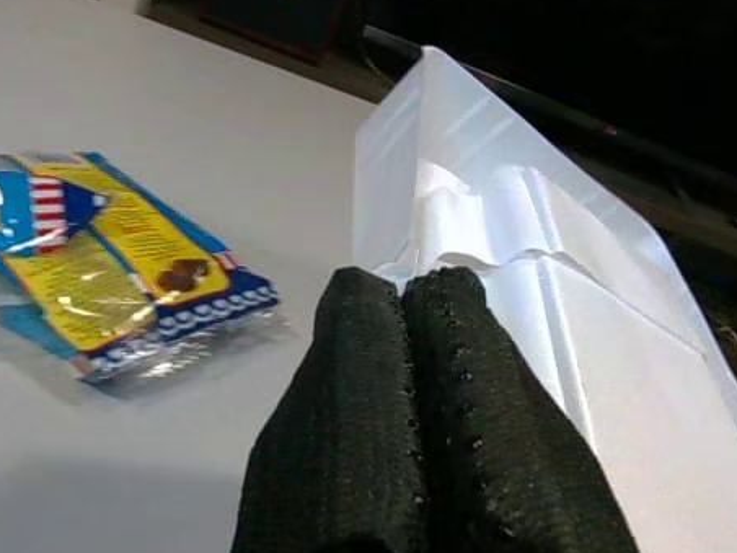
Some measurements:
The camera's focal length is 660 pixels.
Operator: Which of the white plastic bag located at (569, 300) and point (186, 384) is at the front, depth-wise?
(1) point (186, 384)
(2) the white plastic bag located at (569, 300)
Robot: 2
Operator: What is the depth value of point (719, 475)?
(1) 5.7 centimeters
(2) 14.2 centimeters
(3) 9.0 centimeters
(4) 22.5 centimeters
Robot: 2
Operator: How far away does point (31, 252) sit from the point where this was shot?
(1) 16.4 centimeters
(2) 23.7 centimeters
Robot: 2
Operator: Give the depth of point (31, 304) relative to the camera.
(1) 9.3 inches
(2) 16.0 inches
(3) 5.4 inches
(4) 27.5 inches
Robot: 1
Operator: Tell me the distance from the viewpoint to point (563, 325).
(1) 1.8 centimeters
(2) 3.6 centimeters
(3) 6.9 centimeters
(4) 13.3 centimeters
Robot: 4
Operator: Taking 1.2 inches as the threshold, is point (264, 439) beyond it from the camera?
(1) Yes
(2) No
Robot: 1
